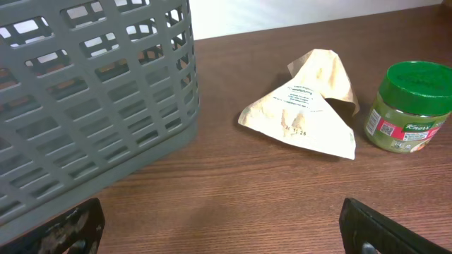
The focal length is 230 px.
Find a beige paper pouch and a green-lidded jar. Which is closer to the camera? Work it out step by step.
Beige paper pouch: at (307, 106), depth ≈ 26.1 cm
Green-lidded jar: at (409, 106), depth ≈ 22.3 cm
Comparison: 22.3 < 26.1
Answer: green-lidded jar
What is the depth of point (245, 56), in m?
0.491
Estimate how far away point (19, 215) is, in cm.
23.5
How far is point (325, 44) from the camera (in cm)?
48.5
